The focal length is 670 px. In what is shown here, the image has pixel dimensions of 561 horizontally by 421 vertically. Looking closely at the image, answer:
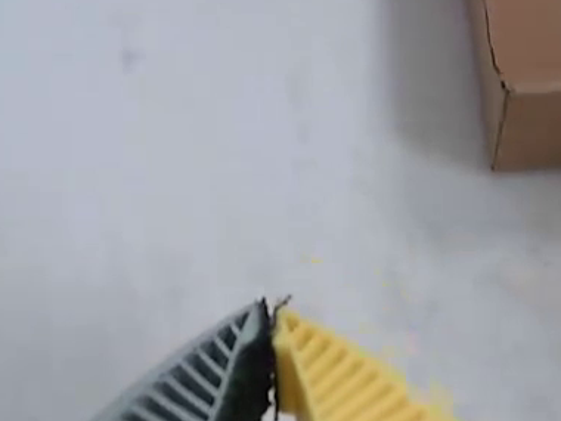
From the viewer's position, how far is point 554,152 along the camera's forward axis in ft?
0.73

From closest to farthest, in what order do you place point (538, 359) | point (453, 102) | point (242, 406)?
point (242, 406), point (538, 359), point (453, 102)

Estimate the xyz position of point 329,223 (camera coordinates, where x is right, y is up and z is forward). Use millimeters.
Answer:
(18, -5, 245)

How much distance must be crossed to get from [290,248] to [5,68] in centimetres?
17.3

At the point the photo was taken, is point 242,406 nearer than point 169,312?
Yes

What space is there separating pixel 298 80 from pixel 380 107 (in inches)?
1.50

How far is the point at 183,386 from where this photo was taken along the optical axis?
0.10 m

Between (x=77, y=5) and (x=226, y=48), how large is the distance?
0.288 ft

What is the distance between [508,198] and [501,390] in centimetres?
6.8

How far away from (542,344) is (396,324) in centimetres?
4.6

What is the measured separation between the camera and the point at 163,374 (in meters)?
0.10

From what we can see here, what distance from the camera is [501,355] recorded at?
0.690ft

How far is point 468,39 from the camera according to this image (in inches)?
10.77

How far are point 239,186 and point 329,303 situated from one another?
0.200 feet

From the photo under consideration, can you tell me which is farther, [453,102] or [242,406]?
[453,102]

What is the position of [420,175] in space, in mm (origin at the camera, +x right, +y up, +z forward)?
(52, 13, 247)

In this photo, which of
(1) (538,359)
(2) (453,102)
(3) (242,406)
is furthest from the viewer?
(2) (453,102)

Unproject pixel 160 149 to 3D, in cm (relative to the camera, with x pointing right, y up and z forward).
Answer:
(-5.0, 2.5, 27.7)

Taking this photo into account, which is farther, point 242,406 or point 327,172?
point 327,172

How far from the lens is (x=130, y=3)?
1.067 feet

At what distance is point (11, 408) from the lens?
9.25 inches

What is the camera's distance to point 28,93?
308mm

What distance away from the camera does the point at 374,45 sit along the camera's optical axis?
283 millimetres
